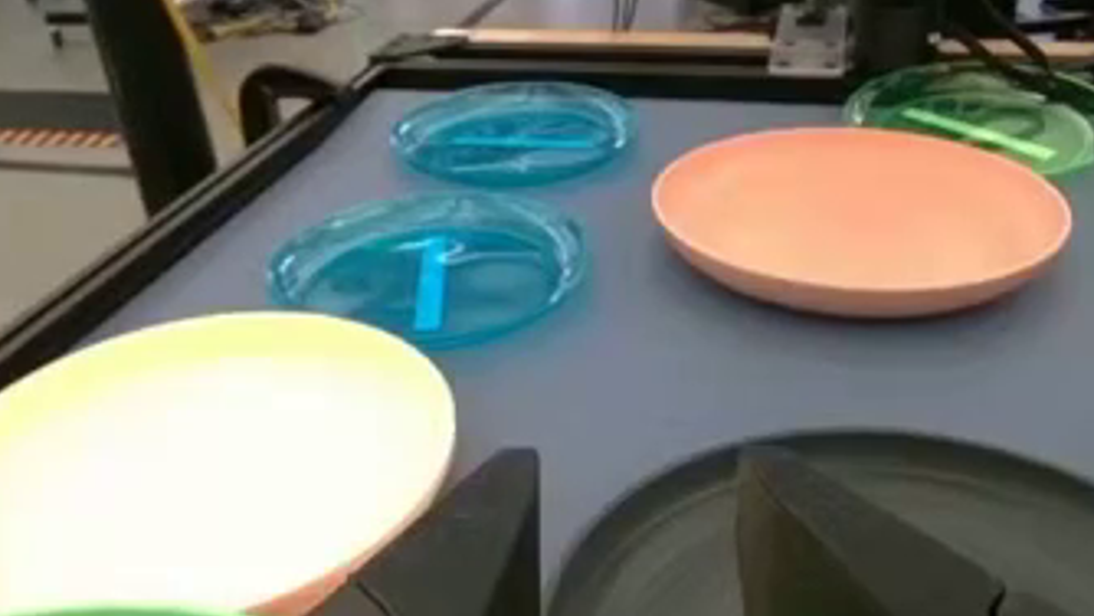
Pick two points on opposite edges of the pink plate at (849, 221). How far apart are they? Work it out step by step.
Actual size ≈ 19.0 cm
Edge pixels: (660, 222), (1069, 222)
Apparent size = 1069 - 660 = 409 px
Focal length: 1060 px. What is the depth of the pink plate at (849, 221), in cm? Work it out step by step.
Depth = focal length · actual size / apparent size = 1060 · 19.0 / 409 = 49.2 cm
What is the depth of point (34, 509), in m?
0.376
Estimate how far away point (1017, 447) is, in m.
0.384
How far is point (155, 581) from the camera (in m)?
0.342
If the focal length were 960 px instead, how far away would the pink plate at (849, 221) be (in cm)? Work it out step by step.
Depth = focal length · actual size / apparent size = 960 · 19.0 / 409 = 44.6 cm
